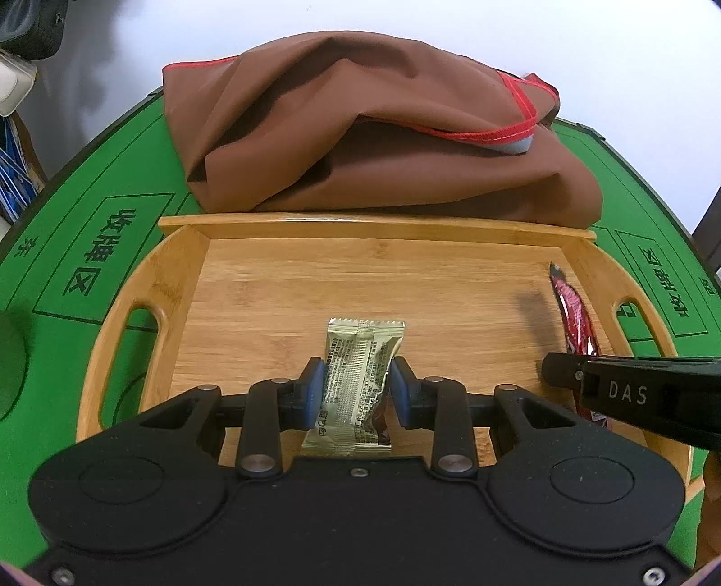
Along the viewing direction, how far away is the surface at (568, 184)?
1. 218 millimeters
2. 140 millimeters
1.
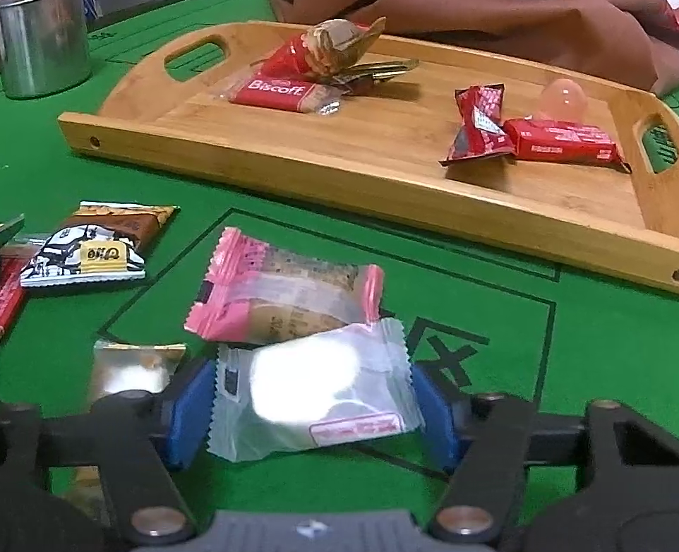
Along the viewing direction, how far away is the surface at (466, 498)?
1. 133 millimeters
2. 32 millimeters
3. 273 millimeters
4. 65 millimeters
4.
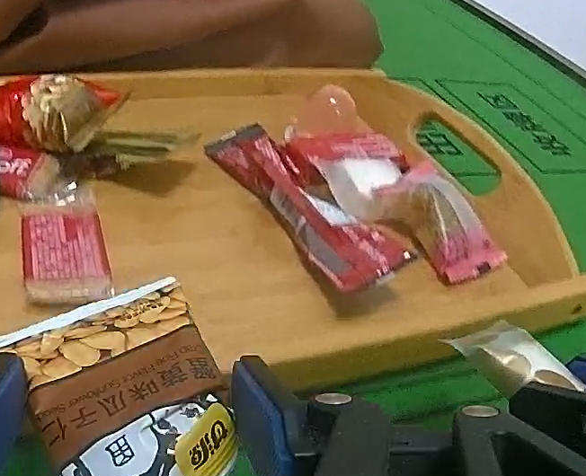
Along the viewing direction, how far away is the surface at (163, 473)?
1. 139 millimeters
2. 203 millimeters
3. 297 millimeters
1.
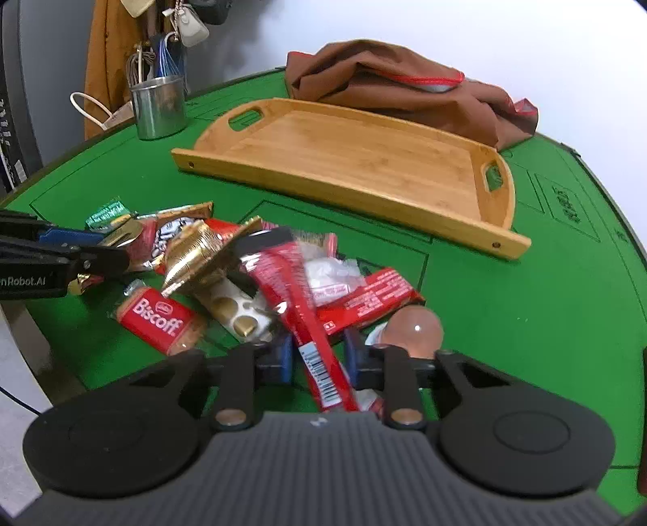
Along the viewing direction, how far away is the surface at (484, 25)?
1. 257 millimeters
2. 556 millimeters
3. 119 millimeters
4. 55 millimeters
2.
